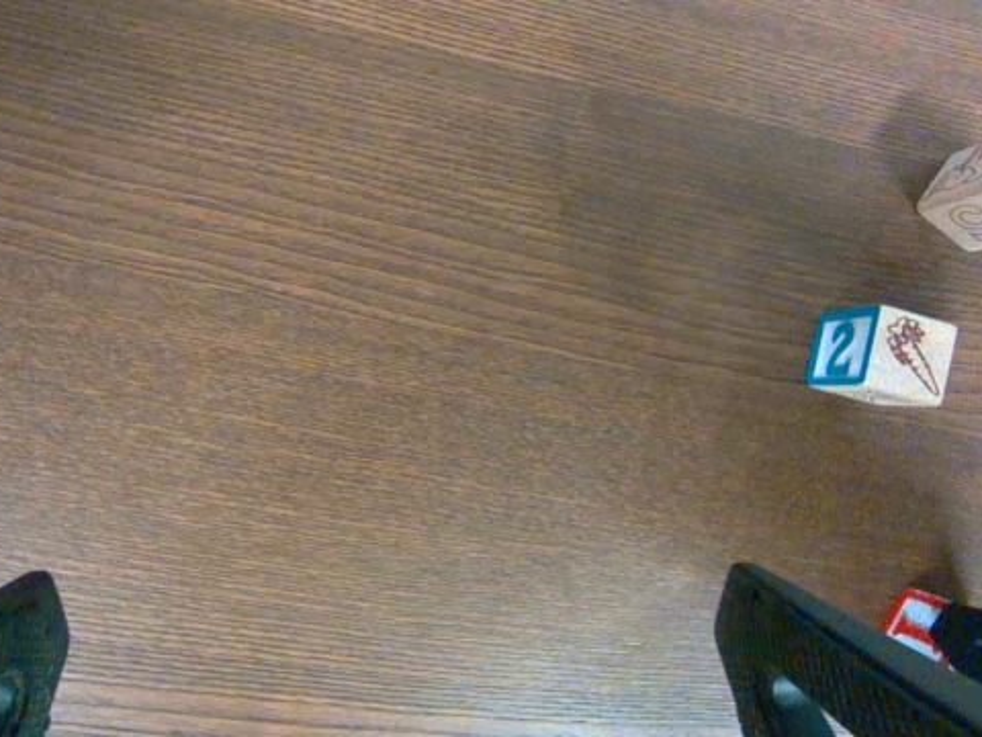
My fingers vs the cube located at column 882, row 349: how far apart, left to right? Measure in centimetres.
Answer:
right: 17.1cm
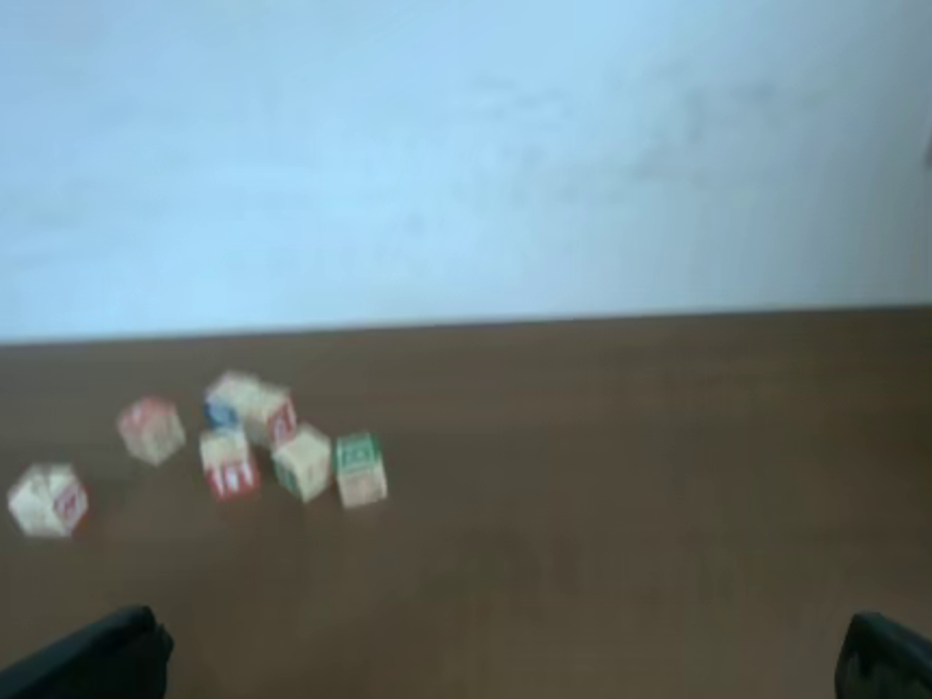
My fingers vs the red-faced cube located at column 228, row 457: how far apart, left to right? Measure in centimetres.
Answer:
left: 18.3cm
